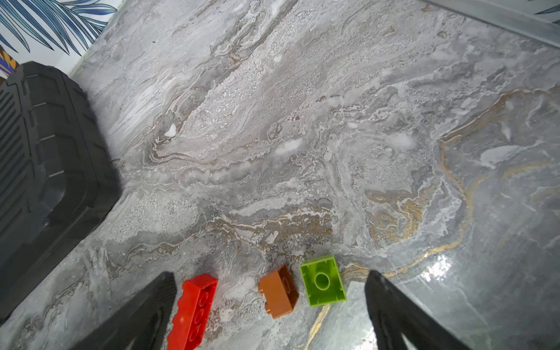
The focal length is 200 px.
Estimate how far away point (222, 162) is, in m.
0.252
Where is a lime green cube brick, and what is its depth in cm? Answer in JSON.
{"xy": [319, 270], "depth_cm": 17.5}
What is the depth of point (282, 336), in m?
0.191
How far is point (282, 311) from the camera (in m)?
0.167
